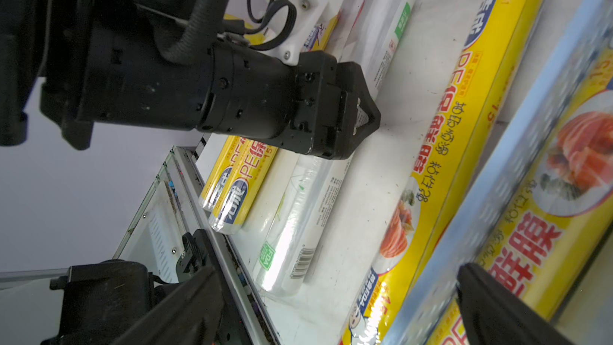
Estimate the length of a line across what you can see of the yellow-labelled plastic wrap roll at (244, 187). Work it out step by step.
True size ≈ 3.8 cm
Opposite edges: (227, 179), (256, 193)
Size in pixels = √((256 - 227)² + (193 - 179)²) = 32 px
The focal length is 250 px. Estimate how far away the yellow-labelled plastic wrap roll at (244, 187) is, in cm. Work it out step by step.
Depth = focal length · true size / size in pixels = 250 · 3.8 / 32 = 29.7 cm
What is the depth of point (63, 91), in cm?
10.6
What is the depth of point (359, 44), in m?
0.25
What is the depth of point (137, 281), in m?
0.23
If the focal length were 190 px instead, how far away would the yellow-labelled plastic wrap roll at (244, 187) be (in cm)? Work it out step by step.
Depth = focal length · true size / size in pixels = 190 · 3.8 / 32 = 22.6 cm
